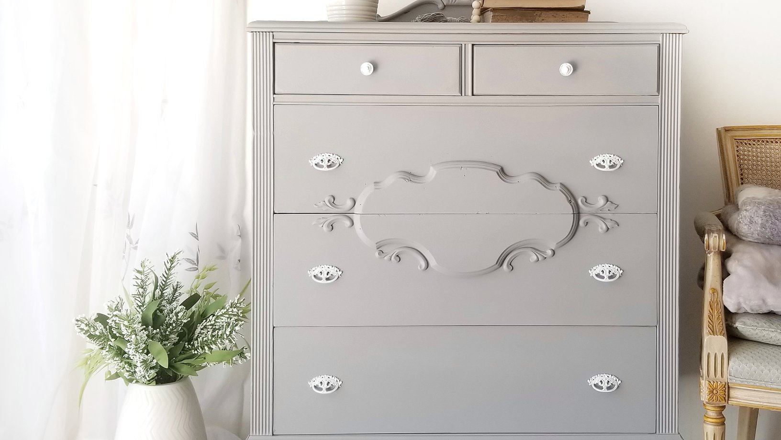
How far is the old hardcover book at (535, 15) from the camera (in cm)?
186.7
